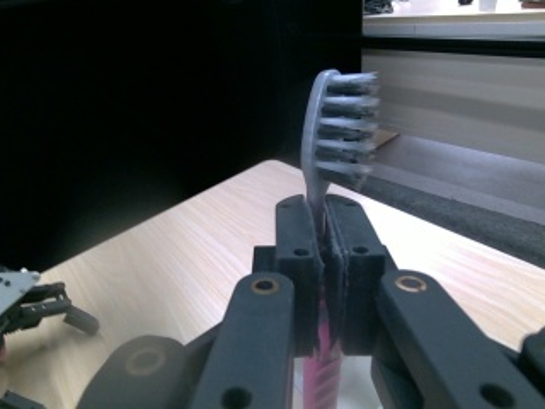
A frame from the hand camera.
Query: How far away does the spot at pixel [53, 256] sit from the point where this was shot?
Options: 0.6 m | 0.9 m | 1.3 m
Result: 1.3 m
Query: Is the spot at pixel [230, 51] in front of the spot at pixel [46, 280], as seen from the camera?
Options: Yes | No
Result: No
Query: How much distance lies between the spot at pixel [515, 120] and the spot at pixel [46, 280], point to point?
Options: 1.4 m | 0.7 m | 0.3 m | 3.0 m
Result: 1.4 m
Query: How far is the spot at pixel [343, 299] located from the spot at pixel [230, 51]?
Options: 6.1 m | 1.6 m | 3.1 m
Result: 1.6 m
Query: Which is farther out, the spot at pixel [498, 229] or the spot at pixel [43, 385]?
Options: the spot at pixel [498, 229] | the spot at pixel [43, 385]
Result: the spot at pixel [498, 229]
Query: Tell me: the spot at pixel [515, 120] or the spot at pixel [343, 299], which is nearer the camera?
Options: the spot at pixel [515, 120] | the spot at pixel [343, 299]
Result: the spot at pixel [343, 299]
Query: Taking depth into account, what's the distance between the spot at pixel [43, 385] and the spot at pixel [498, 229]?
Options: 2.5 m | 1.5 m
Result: 1.5 m
